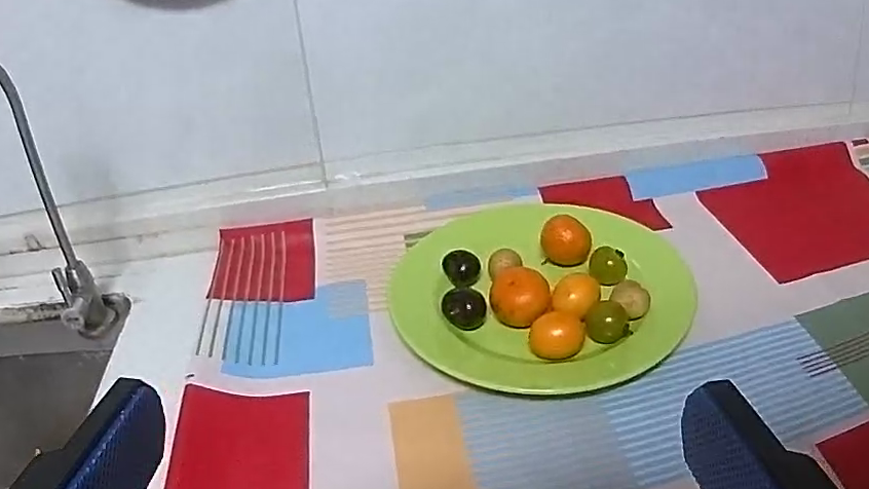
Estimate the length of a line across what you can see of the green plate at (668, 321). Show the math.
Actual span ~ 21.8 cm
Opposite edges: (387, 287), (695, 313)
Span in pixels = sqrt((695 - 387)**2 + (313 - 287)**2) = 309 px
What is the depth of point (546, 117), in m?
0.561
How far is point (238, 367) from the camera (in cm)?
40.8
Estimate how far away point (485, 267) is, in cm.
48.2
